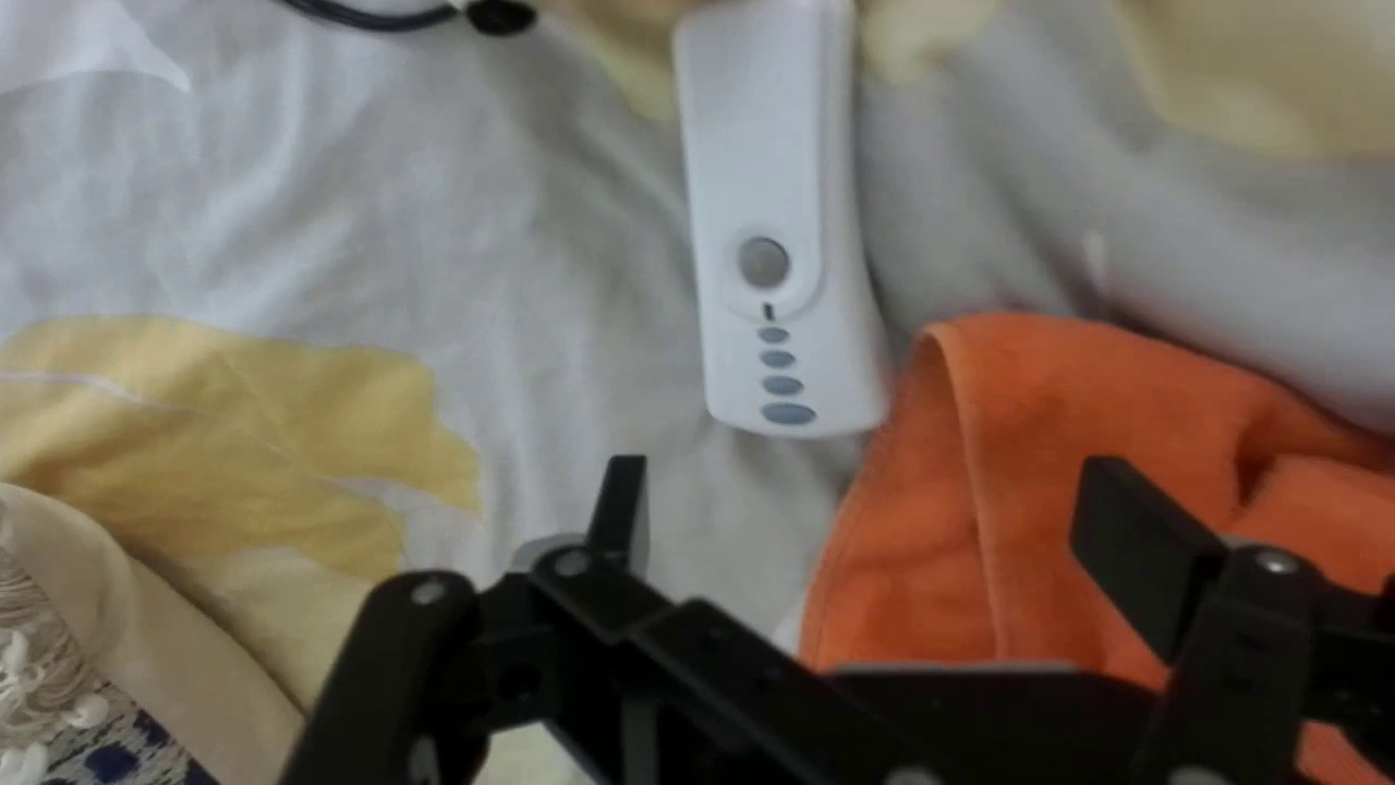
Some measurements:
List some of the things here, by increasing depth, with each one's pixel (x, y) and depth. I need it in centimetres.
- white remote control: [793, 338], 25.1 cm
- orange towel: [949, 543], 25.9 cm
- cream fabric with tassels: [76, 612], 29.3 cm

